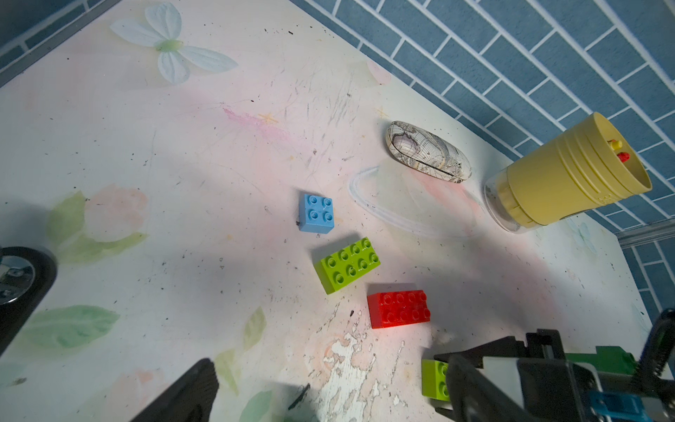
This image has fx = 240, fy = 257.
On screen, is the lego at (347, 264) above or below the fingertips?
above
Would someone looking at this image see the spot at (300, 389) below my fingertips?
yes
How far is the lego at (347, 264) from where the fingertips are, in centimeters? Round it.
14 centimeters
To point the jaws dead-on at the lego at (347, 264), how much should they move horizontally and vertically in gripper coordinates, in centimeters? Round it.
2 centimeters right, 5 centimeters down
